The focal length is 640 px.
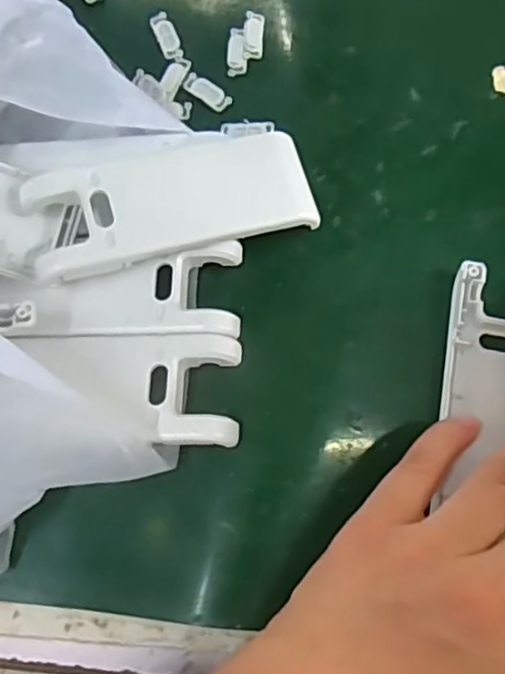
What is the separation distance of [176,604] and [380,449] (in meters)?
0.093

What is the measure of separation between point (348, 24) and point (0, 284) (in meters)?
0.180

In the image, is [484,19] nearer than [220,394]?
No

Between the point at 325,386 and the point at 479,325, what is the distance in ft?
0.211

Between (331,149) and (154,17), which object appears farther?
(154,17)

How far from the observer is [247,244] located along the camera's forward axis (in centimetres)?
24.2

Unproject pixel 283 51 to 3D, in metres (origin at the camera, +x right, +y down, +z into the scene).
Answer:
(0.013, -0.121, 0.270)

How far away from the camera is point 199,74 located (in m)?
0.273

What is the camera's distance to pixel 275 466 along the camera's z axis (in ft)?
0.764

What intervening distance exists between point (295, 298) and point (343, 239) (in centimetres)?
3.0

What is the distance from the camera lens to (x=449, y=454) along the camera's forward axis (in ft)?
0.676

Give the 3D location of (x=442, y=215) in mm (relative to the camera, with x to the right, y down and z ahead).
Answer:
(76, -49, 252)

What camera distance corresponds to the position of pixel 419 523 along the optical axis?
190mm

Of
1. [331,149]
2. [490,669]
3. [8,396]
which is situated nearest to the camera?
[490,669]

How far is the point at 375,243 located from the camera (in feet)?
0.803

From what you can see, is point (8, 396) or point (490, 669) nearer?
point (490, 669)

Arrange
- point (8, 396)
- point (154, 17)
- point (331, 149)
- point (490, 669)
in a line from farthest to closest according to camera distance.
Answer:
point (154, 17)
point (331, 149)
point (8, 396)
point (490, 669)

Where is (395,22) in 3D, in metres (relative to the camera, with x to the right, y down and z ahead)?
(0.062, -0.136, 0.274)

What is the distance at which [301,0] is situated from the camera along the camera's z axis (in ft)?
0.904

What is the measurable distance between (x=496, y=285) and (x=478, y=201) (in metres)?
0.036

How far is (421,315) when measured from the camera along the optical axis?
239 millimetres

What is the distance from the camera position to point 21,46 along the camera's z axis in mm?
211

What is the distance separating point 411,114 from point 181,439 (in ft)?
0.535
